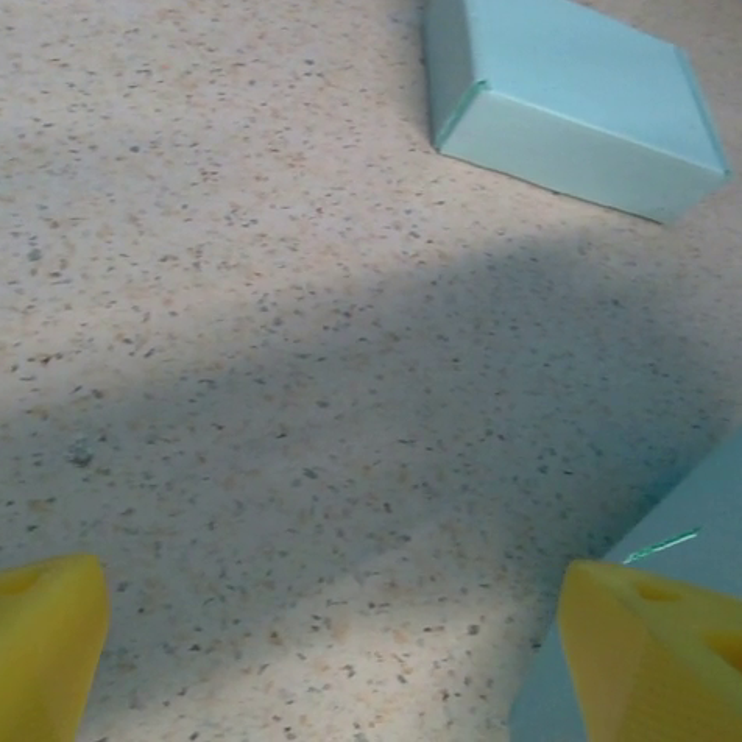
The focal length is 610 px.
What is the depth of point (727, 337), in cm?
32.0
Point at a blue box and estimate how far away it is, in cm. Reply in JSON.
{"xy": [554, 95], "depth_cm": 28.3}
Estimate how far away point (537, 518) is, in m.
0.23
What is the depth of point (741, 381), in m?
0.31
